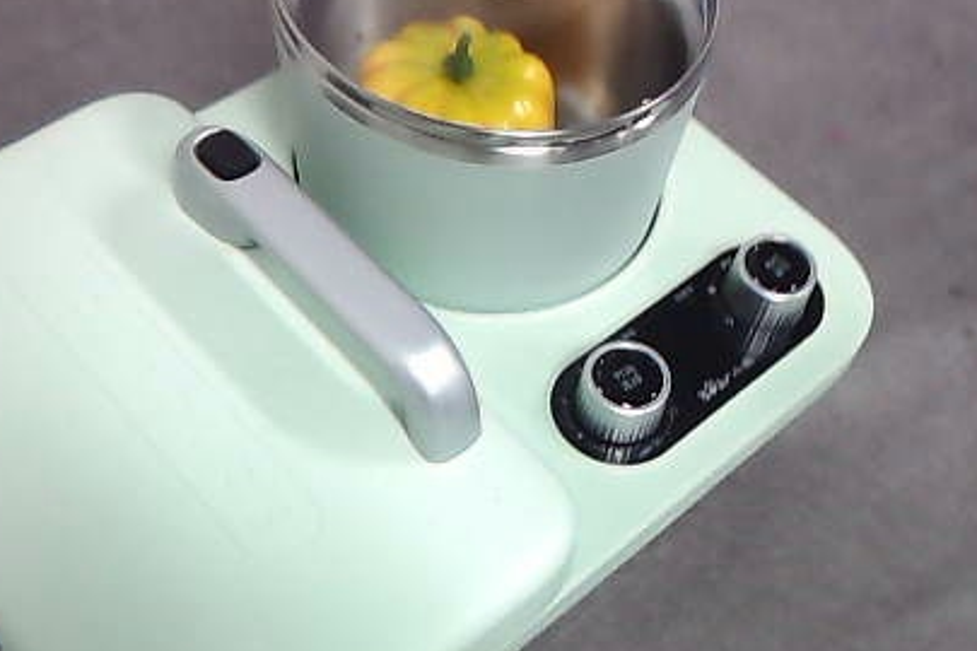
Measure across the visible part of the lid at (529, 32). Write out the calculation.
Real size ≈ 14.7 cm
Edge pixels: (278, 32), (710, 32)
Apparent size = 710 - 278 = 432 px
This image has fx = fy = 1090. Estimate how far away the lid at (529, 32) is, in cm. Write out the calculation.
Distance from the camera = focal length × real size / apparent size = 1090 × 14.7 / 432 = 37.1 cm
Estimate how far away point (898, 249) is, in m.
0.54
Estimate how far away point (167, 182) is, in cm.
39.8
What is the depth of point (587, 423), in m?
0.40
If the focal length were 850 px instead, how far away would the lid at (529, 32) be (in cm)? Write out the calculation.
Distance from the camera = focal length × real size / apparent size = 850 × 14.7 / 432 = 28.9 cm
